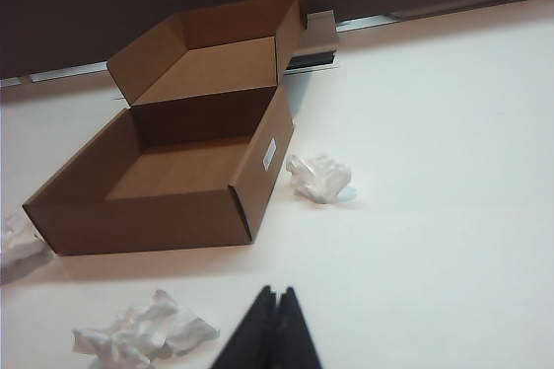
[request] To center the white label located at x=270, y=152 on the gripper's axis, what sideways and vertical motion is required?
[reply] 4.8 centimeters left and 16.9 centimeters down
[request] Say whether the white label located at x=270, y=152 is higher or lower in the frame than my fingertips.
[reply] higher
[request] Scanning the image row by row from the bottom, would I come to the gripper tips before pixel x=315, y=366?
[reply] no
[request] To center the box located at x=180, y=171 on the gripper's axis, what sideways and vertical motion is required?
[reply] 15.7 centimeters left and 22.2 centimeters down
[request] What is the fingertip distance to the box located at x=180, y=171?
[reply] approximately 43.7 centimeters
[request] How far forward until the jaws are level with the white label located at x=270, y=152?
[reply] approximately 30.5 centimeters
